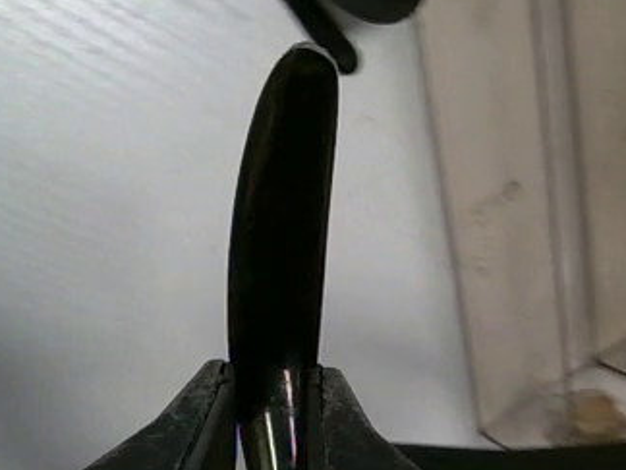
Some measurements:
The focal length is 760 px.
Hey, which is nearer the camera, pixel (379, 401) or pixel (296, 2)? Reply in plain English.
Of pixel (379, 401) and pixel (296, 2), the shallower in depth is pixel (296, 2).
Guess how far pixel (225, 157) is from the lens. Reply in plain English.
Pixel (225, 157) sits 0.262 m from the camera.
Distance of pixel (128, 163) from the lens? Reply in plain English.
The camera sees pixel (128, 163) at a depth of 0.244 m.
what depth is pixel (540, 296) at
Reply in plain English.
The scene depth at pixel (540, 296) is 0.360 m.
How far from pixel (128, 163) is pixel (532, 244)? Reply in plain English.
The 3D distance between pixel (532, 244) and pixel (128, 163) comes to 0.192 m.
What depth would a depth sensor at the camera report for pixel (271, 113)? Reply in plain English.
Along the camera's viewing axis, pixel (271, 113) is 0.128 m out.
